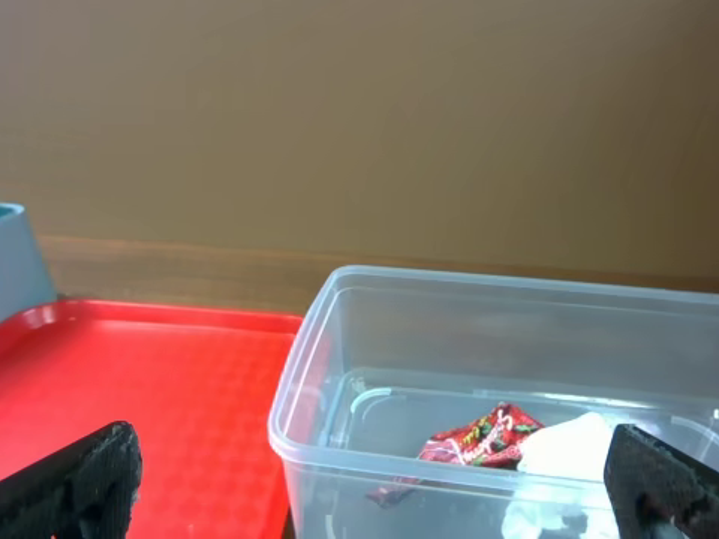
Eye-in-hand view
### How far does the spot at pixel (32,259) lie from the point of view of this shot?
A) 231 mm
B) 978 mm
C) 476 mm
C)

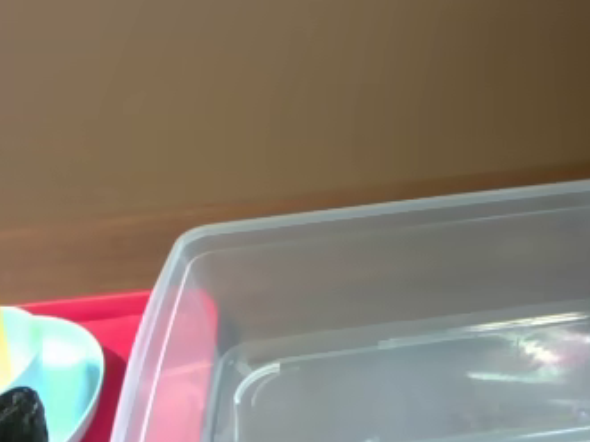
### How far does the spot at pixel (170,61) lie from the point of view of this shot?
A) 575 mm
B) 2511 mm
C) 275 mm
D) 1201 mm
A)

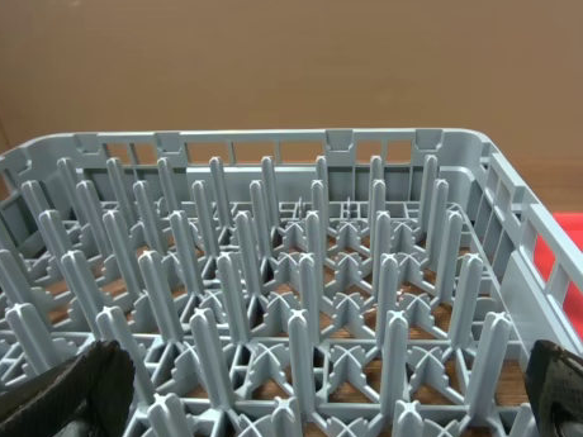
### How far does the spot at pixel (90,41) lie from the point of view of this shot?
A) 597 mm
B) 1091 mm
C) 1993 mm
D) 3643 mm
A)

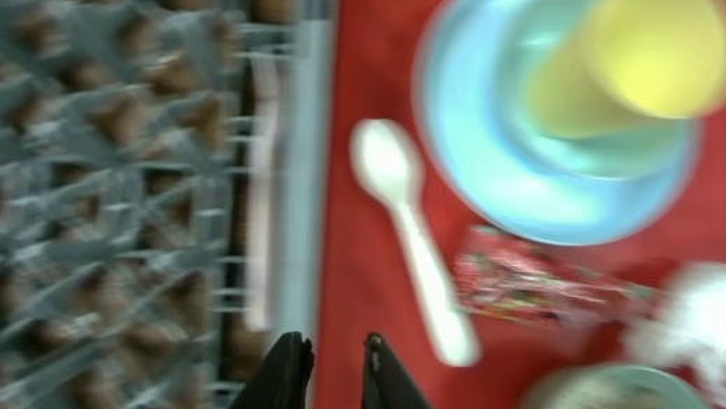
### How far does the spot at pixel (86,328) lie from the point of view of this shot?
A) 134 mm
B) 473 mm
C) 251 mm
C)

